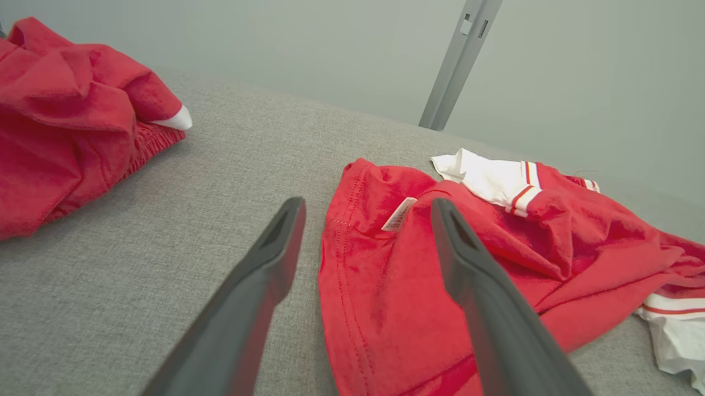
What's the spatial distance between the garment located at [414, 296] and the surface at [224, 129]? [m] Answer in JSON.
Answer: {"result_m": 0.239}
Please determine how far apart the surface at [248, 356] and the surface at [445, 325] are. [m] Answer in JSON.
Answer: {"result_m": 0.125}
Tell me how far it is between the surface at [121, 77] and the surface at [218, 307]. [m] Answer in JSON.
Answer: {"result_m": 0.199}
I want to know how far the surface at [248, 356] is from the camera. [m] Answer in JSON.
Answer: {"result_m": 0.067}
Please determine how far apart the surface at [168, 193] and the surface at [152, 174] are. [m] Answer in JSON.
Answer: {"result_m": 0.026}
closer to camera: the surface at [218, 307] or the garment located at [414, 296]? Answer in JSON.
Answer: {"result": "surface at [218, 307]"}
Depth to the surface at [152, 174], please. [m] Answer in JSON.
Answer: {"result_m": 0.235}
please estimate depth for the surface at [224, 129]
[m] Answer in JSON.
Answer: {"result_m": 0.303}
